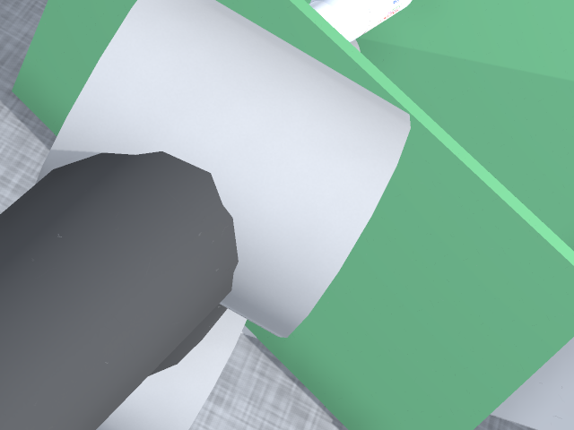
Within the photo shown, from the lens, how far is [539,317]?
0.69m

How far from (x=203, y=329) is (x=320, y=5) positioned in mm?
418

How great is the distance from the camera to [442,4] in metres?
0.94

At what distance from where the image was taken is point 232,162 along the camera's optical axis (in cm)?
38.3

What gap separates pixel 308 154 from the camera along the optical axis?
387 millimetres

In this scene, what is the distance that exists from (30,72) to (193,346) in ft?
1.28

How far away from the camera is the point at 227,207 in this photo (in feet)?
1.26

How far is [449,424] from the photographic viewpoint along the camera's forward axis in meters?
0.77

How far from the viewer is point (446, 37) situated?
95.0cm

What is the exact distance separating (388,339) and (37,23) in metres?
0.36

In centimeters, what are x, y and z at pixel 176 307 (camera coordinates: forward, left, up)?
(37.6, 3.3, -2.8)

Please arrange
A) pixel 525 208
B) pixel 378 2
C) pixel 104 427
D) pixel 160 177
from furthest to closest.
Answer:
pixel 378 2, pixel 525 208, pixel 104 427, pixel 160 177

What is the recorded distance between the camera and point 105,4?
0.79 meters

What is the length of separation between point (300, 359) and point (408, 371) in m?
0.08

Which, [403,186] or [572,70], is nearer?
[403,186]

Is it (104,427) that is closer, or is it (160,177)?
(160,177)

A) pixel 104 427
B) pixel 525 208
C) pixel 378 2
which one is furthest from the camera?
pixel 378 2

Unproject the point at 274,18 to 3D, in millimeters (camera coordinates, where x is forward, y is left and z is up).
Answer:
(711, 7, 110)

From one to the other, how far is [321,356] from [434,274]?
11.8 cm

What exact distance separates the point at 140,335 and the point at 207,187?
49 millimetres

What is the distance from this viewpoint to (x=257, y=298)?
402 mm

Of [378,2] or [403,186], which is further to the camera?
[378,2]

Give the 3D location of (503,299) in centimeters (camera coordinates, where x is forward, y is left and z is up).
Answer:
(70.1, -12.0, -4.7)
